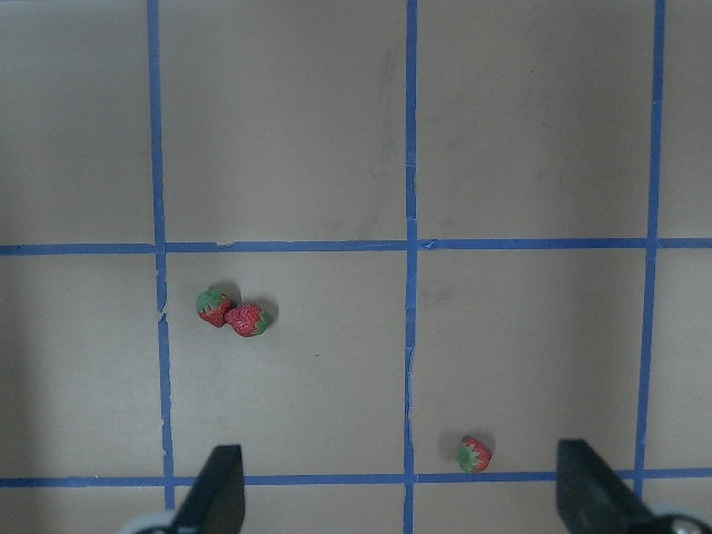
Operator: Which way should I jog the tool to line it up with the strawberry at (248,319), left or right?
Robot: That's left.
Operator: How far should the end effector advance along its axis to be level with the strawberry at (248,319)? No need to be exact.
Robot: Around 31 cm forward.
